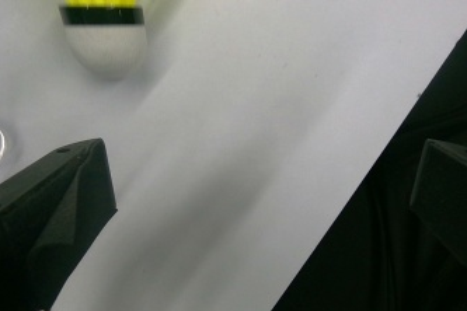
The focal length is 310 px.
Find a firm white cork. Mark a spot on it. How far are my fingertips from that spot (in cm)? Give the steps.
Where the fingertips would meet: at (263, 155), depth ≈ 10.8 cm
Firm white cork: at (105, 49), depth ≈ 10.2 cm
Ahead = object depth - fingertip depth = 10.2 - 10.8 = -0.6 cm
Right of the fingertips ≈ -5.3 cm
Down from the fingertips ≈ -3.6 cm
Straight-line distance = √(ahead² + right² + down²) = √((-0.6)² + (-5.3)² + (-3.6)²) = 6.4 cm
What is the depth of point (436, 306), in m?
0.24
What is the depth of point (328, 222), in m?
0.16
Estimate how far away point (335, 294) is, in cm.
23.5
